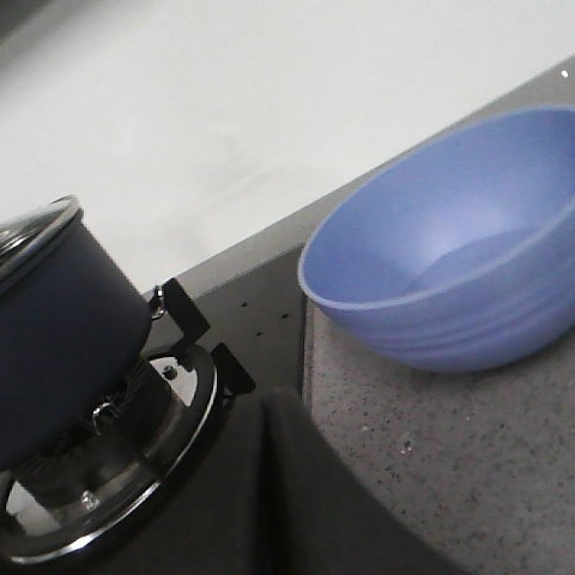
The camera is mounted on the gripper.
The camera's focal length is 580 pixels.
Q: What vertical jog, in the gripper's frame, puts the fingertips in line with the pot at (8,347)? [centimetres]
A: 6.5 cm down.
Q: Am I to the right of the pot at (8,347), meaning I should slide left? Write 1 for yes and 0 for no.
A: 1
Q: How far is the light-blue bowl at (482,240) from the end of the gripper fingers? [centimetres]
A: Approximately 25.1 cm.
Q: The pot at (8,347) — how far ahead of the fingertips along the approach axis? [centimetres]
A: Approximately 16.4 cm.
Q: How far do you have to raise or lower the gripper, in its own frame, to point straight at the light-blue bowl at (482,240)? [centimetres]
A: 2.7 cm down.
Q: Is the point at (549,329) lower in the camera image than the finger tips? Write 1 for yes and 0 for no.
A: 0.
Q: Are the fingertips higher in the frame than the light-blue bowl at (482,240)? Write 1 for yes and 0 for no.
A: 0.
